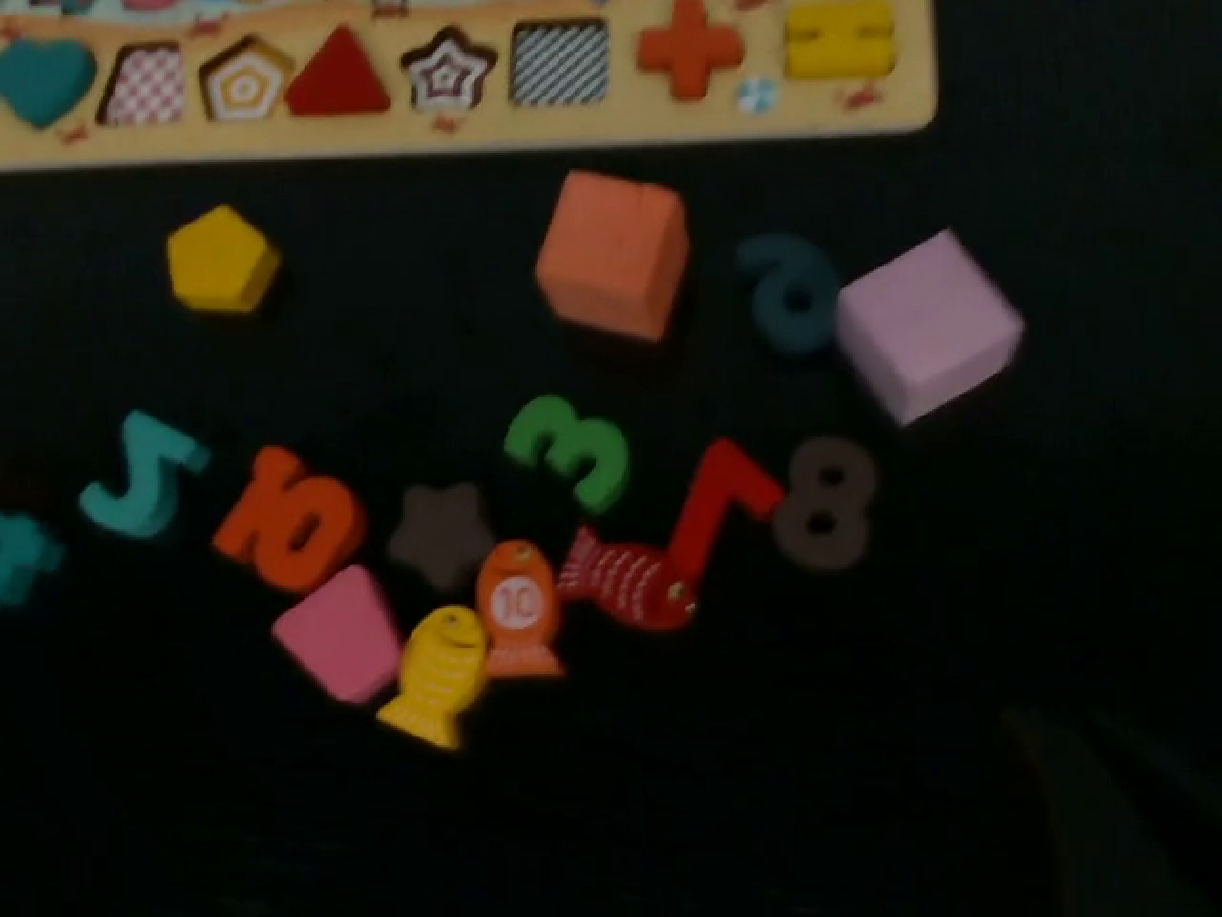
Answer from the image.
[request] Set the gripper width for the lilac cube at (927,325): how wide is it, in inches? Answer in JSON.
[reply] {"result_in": 2}
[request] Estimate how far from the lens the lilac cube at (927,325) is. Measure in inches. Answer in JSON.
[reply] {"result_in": 14}
